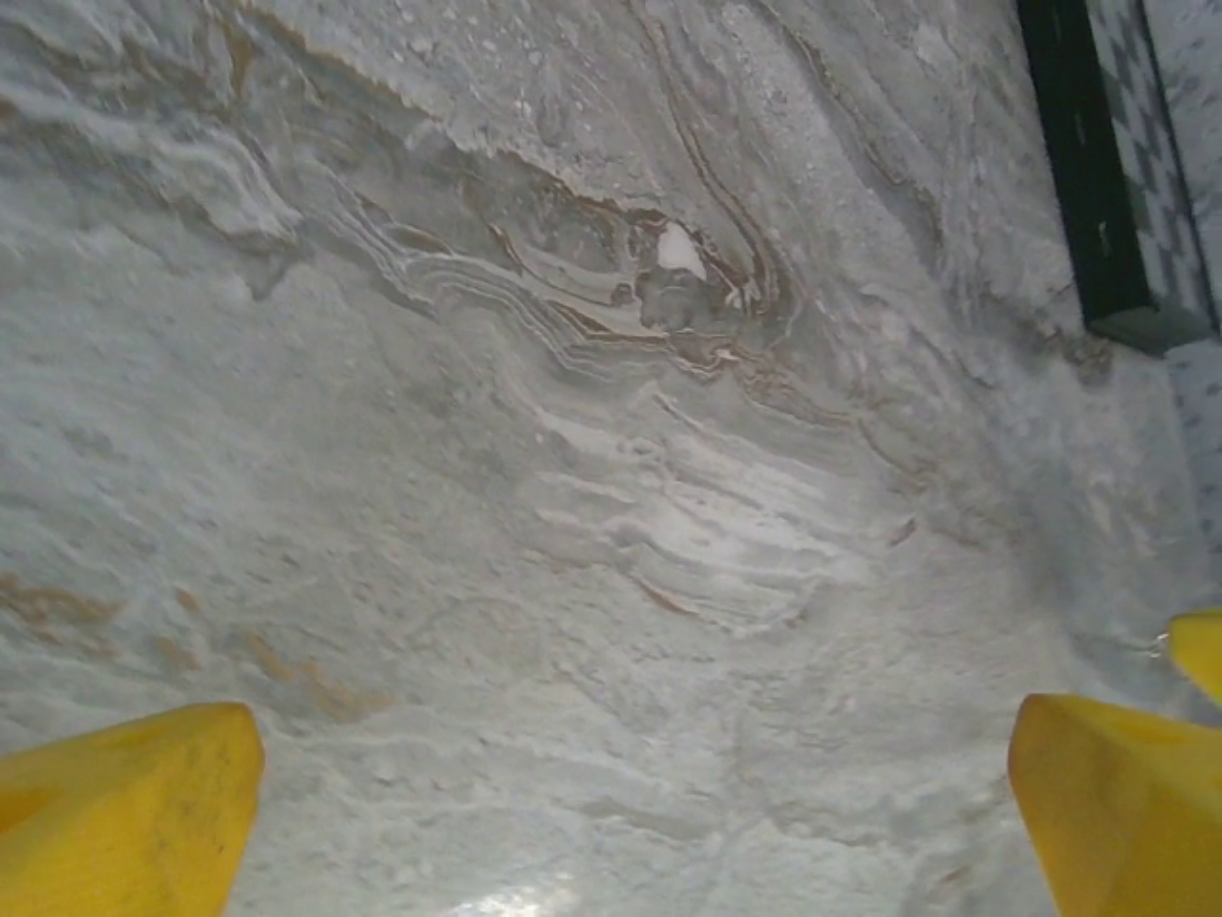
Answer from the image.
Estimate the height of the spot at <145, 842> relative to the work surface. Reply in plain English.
It's 7.1 centimetres up.

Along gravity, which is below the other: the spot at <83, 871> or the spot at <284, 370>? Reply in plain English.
The spot at <284, 370> is lower.

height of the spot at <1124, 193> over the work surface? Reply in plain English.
It's 3.9 centimetres up.

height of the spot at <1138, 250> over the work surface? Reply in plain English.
Its height is 4.0 centimetres.

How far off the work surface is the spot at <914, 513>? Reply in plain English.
It's 0.0 centimetres up.

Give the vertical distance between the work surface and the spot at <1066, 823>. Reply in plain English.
Its height is 12.1 centimetres.

